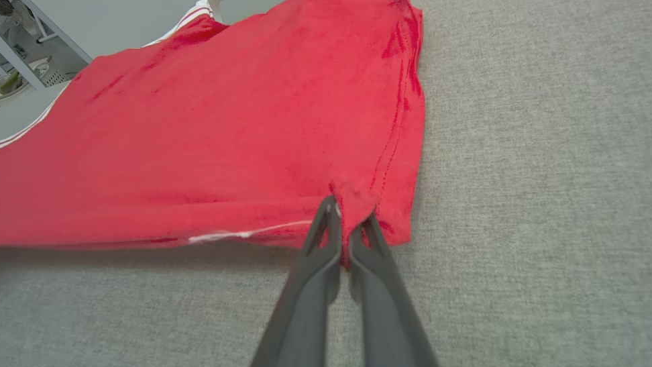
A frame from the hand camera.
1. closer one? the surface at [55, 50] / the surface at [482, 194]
the surface at [482, 194]
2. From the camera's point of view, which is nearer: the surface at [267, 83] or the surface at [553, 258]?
the surface at [553, 258]
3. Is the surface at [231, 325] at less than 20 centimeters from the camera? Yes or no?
yes
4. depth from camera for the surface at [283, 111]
20.5 centimeters
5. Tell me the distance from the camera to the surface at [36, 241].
20.7 centimeters
